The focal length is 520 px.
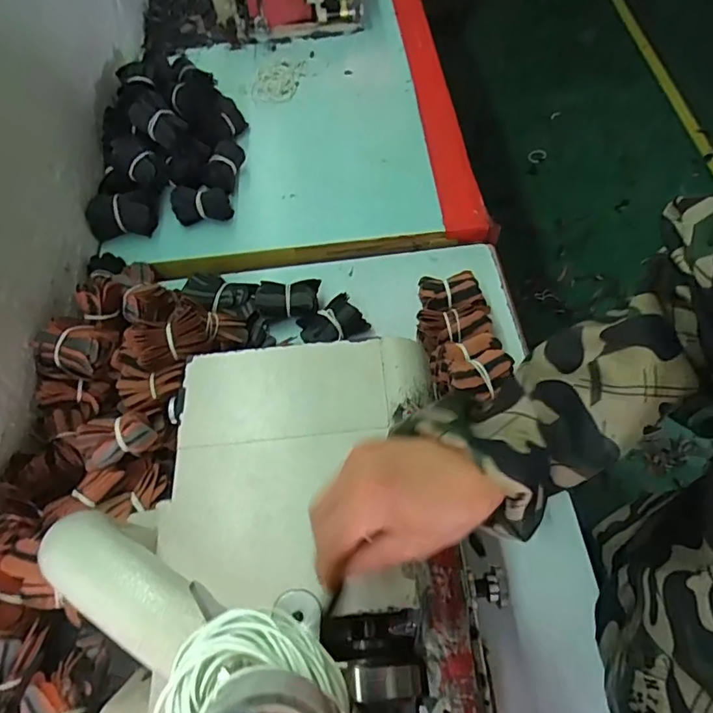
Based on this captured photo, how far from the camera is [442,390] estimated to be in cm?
53.9

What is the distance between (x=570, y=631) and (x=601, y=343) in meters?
0.284

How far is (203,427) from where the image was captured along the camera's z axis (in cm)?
42.8

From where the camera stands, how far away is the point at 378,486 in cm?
27.6

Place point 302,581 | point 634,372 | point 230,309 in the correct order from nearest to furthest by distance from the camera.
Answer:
point 634,372 < point 302,581 < point 230,309

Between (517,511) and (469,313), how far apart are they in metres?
0.344

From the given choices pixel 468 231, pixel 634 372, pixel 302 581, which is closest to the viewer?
pixel 634 372

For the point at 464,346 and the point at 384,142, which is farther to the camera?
the point at 384,142

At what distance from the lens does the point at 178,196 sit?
69.1 centimetres

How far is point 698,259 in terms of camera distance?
267 mm

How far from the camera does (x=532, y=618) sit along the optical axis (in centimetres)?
45.5

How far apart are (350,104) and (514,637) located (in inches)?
30.96

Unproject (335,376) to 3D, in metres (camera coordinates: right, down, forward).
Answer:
(-0.018, 0.018, 0.448)

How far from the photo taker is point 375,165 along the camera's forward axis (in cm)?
77.1

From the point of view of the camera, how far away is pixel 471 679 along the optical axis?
33.3 cm

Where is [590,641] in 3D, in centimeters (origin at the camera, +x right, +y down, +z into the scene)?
(20.1, 24.5, 44.4)

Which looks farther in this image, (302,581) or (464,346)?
(464,346)

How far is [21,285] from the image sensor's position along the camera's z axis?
536mm

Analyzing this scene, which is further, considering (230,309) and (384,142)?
(384,142)

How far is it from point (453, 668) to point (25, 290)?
0.532m

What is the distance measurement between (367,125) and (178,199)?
1.045 ft

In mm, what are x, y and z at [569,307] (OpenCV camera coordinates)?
(643, -148, 1558)

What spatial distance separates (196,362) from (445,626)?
292mm
